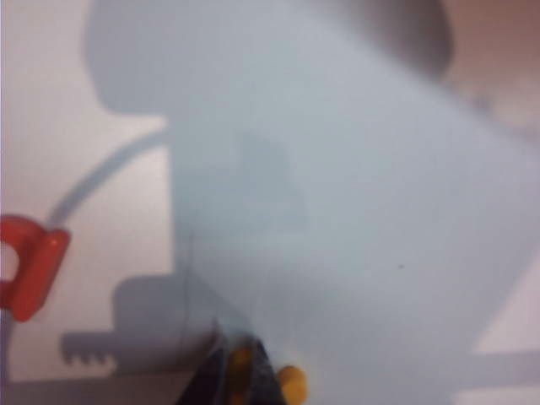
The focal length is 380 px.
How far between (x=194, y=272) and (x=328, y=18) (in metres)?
0.069

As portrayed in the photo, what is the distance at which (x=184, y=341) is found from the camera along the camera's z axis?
0.102 metres

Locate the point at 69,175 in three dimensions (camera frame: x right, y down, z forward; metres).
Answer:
(-0.048, -0.006, 0.090)

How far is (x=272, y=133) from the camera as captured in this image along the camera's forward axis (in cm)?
9.2

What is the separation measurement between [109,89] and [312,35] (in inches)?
1.87

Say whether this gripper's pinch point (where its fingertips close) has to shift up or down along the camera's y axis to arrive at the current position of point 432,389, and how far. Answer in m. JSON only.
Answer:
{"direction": "down", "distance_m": 0.018}

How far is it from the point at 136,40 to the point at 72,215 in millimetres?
43

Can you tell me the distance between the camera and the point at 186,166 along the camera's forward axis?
0.302 feet

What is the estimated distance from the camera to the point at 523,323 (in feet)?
0.364

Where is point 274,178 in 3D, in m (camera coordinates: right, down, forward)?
(0.000, -0.006, 0.095)

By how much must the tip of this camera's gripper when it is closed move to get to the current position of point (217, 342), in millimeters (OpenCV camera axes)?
(-7, 1, 8)

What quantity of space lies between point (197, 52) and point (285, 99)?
2.3 cm

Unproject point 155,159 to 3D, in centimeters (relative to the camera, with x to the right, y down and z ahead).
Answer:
(-2.8, -1.0, 9.1)

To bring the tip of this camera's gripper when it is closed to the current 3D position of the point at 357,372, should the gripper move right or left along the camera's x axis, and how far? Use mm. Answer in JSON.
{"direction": "right", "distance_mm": 32}

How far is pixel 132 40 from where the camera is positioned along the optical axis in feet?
0.278

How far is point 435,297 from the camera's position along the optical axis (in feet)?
0.349

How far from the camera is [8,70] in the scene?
0.084m

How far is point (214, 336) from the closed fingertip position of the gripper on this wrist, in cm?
1.0

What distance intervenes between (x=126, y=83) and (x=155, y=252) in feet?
0.134

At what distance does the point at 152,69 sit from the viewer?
0.086m

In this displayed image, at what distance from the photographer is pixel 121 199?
92mm

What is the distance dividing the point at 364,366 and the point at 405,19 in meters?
0.091
